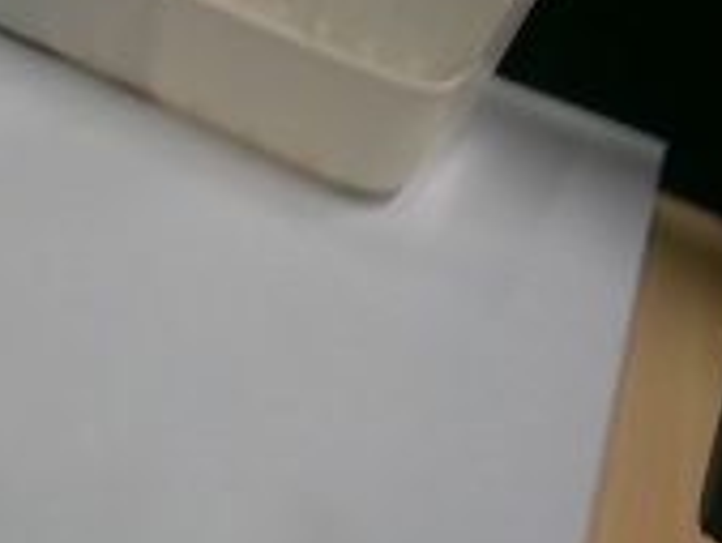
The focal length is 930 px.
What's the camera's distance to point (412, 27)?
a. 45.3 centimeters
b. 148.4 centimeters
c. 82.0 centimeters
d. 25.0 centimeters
a

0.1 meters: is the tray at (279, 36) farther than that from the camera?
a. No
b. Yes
b

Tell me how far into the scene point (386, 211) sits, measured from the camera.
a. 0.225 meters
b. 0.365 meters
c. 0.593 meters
b

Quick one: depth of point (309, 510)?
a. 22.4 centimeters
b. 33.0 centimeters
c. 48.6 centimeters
a

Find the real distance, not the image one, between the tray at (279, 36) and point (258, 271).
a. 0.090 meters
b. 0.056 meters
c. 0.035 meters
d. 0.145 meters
a

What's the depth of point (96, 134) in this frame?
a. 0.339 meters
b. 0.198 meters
a

